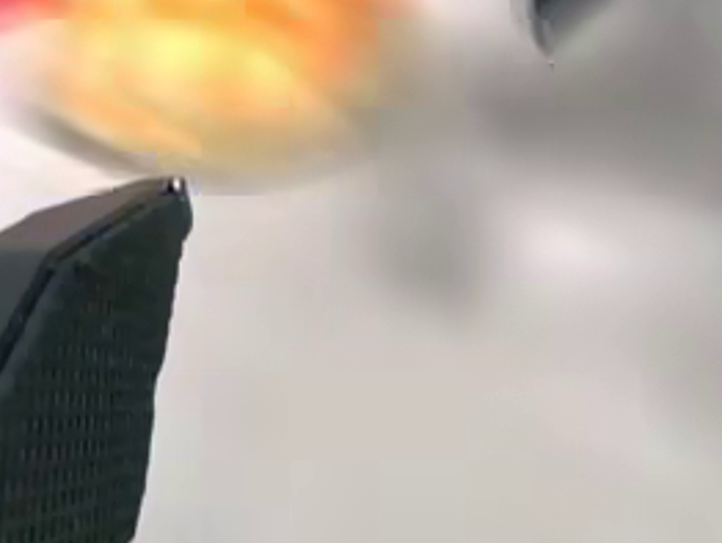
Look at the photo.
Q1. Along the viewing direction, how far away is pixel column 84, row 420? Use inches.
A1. Pixel column 84, row 420 lies at roughly 3.1in from the camera.

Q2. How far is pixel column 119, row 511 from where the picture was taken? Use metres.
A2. The range from the camera to pixel column 119, row 511 is 0.088m.

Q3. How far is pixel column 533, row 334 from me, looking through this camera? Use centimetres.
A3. In camera coordinates, pixel column 533, row 334 has a depth of 21.3cm.

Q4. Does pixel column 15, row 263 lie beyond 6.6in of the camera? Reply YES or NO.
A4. NO

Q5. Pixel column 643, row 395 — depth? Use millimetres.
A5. Seen from the camera, pixel column 643, row 395 lies at a depth of 201mm.

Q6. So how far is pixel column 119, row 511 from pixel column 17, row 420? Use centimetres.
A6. Pixel column 119, row 511 and pixel column 17, row 420 sit about 2.1cm from each other.

